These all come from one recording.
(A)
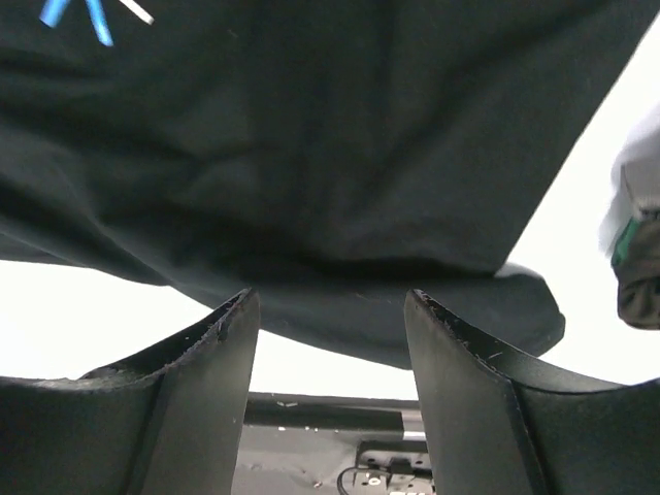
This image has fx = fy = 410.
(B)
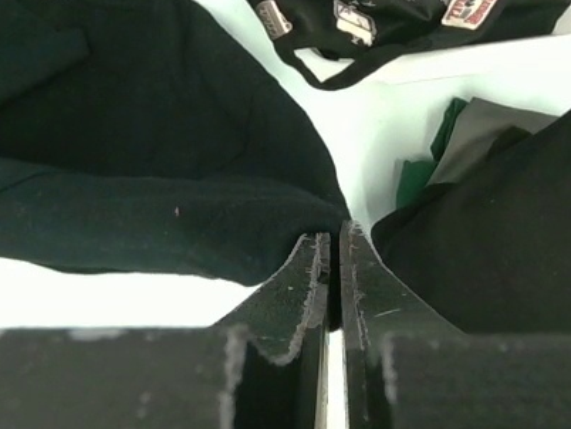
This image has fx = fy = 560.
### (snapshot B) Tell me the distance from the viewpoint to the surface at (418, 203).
Approximately 36.6 cm

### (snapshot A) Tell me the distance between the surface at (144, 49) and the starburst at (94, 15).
Approximately 2.0 cm

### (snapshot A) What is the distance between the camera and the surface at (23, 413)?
Approximately 4.2 cm

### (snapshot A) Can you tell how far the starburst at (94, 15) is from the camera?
Approximately 16.0 cm

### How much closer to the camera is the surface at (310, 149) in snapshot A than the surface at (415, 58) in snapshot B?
14.0 cm

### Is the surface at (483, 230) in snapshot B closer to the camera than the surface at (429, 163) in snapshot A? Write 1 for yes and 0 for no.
0

